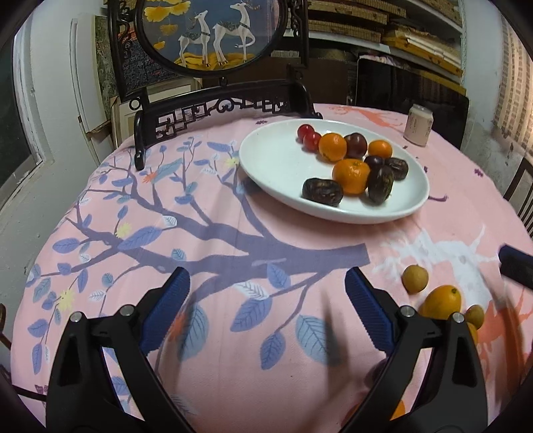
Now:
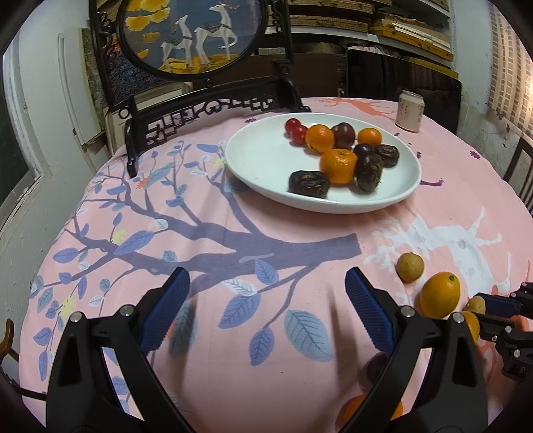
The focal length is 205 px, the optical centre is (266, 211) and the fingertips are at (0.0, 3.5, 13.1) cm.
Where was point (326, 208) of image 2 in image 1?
[338, 217]
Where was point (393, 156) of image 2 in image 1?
[402, 170]
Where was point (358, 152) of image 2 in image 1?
[371, 164]
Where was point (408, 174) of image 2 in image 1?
[417, 188]
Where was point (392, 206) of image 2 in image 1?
[400, 219]
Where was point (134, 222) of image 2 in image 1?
[140, 217]
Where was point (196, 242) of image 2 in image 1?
[207, 242]
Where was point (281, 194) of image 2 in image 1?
[294, 199]
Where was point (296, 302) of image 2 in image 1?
[307, 308]
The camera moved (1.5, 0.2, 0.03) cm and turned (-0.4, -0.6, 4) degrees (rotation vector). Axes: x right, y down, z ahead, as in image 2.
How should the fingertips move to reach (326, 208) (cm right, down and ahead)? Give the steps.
In image 1: (338, 217)
Lens distortion: too large to triangulate
Depth by eye ≈ 16.2 cm
Right of the camera ≈ 4.9 cm
Down from the camera ≈ -0.2 cm
Offset = (right, down, depth) - fingertips = (4.9, -0.2, 16.2) - (0.0, 3.5, 13.1) = (4.9, -3.7, 3.1) cm
If I closed now, would that point be between the fingertips? no
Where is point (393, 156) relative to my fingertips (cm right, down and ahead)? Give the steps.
In image 1: (402, 170)
Lens distortion: too large to triangulate
Depth by eye ≈ 22.9 cm
Right of the camera ≈ 16.9 cm
Down from the camera ≈ -7.3 cm
Offset = (right, down, depth) - fingertips = (16.9, -7.3, 22.9) - (0.0, 3.5, 13.1) = (16.9, -10.8, 9.8) cm
If I closed now, would that point be between the fingertips? no
